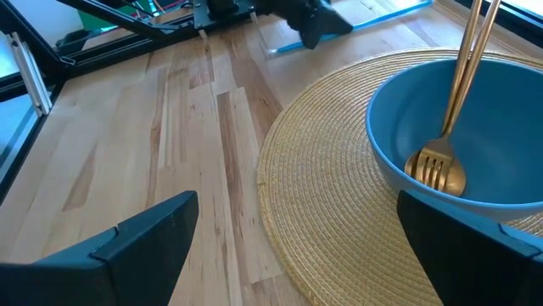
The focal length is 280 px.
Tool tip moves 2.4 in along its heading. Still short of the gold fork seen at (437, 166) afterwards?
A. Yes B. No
A
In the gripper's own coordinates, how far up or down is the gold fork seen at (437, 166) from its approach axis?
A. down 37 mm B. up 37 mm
A
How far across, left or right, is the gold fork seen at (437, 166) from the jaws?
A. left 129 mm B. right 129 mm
B
